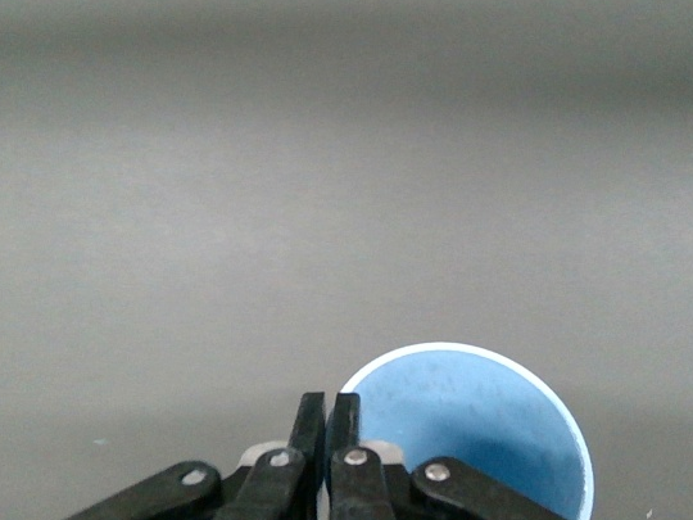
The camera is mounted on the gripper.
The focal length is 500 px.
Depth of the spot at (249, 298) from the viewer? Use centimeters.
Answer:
About 41 cm from the camera.
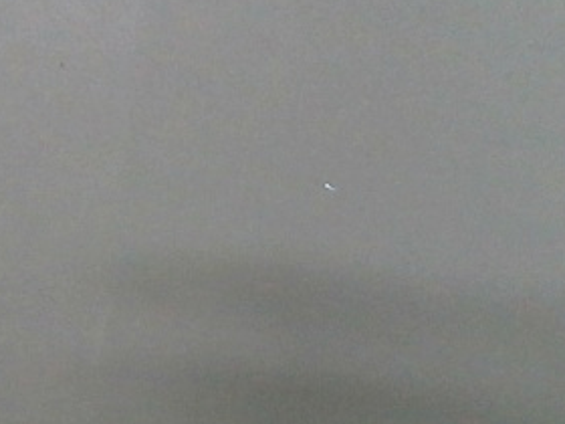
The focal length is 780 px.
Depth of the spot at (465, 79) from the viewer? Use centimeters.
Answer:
About 54 cm from the camera.
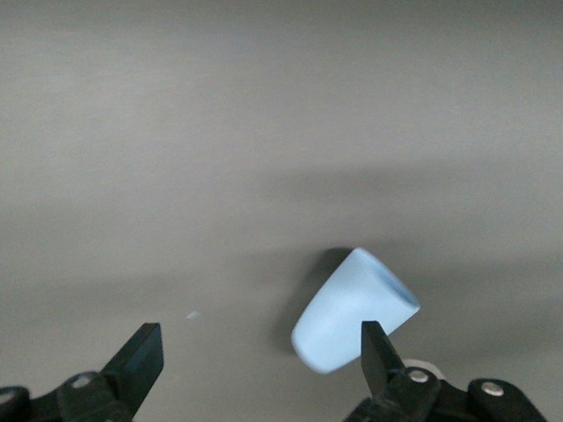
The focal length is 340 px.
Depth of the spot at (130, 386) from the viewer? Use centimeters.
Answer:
About 12 cm from the camera.
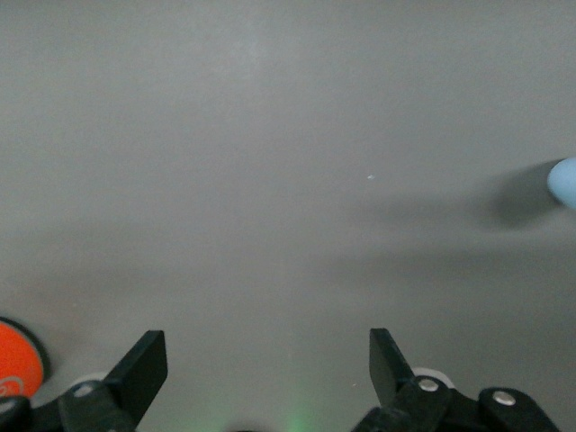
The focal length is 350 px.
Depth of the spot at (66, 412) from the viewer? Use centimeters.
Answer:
About 10 cm from the camera.
